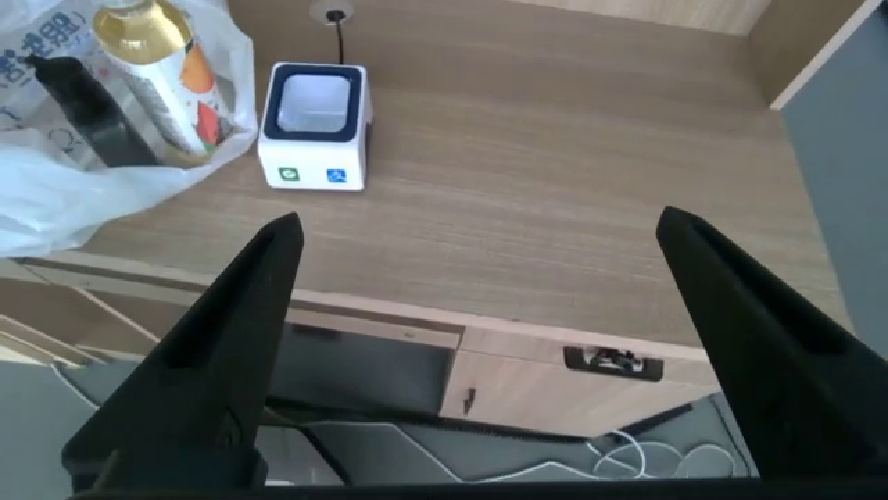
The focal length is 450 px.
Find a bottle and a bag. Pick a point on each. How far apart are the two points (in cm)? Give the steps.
Bottle: at (140, 27), depth ~ 34.6 cm
Bag: at (65, 195), depth ~ 37.7 cm
Difference across the image ~ 15.2 cm
Depth difference = 37.7 - 34.6 = 3.1 cm
Total distance = sqrt(difference across the image**2 + depth difference**2) = sqrt(15.2**2 + 3.1**2) = 15.5 cm
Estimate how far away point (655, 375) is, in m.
0.497
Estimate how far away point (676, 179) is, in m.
0.509
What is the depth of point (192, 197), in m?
0.436
